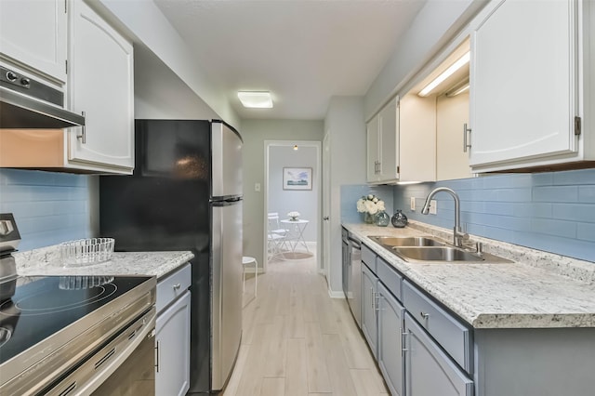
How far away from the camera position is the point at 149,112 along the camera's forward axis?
2486 mm

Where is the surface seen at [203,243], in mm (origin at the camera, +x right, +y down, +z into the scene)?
(-562, 268, 1700)

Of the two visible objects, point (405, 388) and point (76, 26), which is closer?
point (76, 26)

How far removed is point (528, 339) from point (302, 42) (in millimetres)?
2241

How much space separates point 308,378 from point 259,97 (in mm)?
2888

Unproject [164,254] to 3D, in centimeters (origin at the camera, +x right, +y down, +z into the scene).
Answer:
(-75, 32, 161)

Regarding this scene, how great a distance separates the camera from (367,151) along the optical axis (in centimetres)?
341

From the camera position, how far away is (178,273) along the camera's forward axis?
1511 mm

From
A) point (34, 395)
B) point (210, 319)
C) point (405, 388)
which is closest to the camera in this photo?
point (34, 395)

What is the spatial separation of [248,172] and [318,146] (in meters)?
1.19

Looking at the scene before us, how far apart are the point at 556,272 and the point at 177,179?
75.4 inches

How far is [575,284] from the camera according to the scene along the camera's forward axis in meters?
1.06

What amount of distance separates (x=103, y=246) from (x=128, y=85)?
34.2 inches

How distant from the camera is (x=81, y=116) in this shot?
106cm

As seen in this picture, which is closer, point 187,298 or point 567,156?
point 567,156

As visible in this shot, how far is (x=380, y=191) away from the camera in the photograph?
3.43 meters

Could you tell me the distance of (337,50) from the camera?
2367 millimetres

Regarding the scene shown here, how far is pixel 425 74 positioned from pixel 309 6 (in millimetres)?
881

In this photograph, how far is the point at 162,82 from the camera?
223 cm

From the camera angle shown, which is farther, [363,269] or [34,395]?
[363,269]

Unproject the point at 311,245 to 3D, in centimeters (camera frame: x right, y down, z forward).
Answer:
(35, 115, 686)

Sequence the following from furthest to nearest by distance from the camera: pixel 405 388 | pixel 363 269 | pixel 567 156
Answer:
pixel 363 269 → pixel 405 388 → pixel 567 156

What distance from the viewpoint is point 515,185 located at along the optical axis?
1.52 metres
